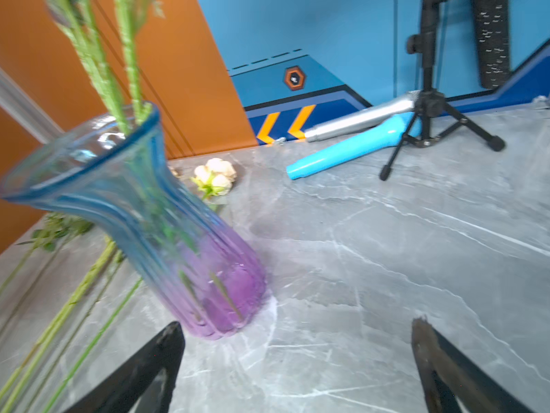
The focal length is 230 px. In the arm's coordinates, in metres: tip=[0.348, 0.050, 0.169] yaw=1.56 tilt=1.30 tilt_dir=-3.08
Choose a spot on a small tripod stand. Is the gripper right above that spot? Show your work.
Small tripod stand: pixel (432, 104)
Where the gripper would land: (348, 405)
Offset right in the picture ≈ 0.174 m
Offset up in the picture ≈ 0.293 m
Picture right, in the arm's axes = (cos(yaw), sin(yaw)) = (cos(1.56), sin(1.56)) = (0.011, 1.000)
Picture up, in the arm's axes = (-sin(yaw), cos(yaw)) = (-1.000, 0.011)
Move = offset right × picture right + offset up × picture up = 0.174 × (0.011, 1.000) + 0.293 × (-1.000, 0.011) = (-0.291, 0.177) m
New position = tip + move = (0.348, 0.050) + (-0.291, 0.177) = (0.057, 0.227) m
Length of the move = √((-0.291)² + 0.177²) = 0.341 m
Lined up (within 0.02 m)? 0.341 ≥ 0.02, so no
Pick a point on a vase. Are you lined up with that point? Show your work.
Vase: pixel (99, 175)
Where the gripper would land: (348, 405)
Offset right in the picture ≈ -0.102 m
Offset up in the picture ≈ 0.068 m
Picture right, in the arm's axes = (cos(yaw), sin(yaw)) = (cos(1.56), sin(1.56)) = (0.011, 1.000)
Picture up, in the arm's axes = (-sin(yaw), cos(yaw)) = (-1.000, 0.011)
Move = offset right × picture right + offset up × picture up = -0.102 × (0.011, 1.000) + 0.068 × (-1.000, 0.011) = (-0.069, -0.101) m
New position = tip + move = (0.348, 0.050) + (-0.069, -0.101) = (0.279, -0.051) m
Length of the move = √((-0.069)² + (-0.101)²) = 0.122 m
Lined up (within 0.02 m)? 0.122 ≥ 0.02, so no
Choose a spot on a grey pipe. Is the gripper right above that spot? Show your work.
Grey pipe: pixel (370, 116)
Where the gripper would land: (348, 405)
Offset right in the picture ≈ 0.109 m
Offset up in the picture ≈ 0.403 m
Picture right, in the arm's axes = (cos(yaw), sin(yaw)) = (cos(1.56), sin(1.56)) = (0.011, 1.000)
Picture up, in the arm's axes = (-sin(yaw), cos(yaw)) = (-1.000, 0.011)
Move = offset right × picture right + offset up × picture up = 0.109 × (0.011, 1.000) + 0.403 × (-1.000, 0.011) = (-0.402, 0.113) m
New position = tip + move = (0.348, 0.050) + (-0.402, 0.113) = (-0.054, 0.163) m
Length of the move = √((-0.402)² + 0.113²) = 0.418 m
Lined up (within 0.02 m)? 0.418 ≥ 0.02, so no
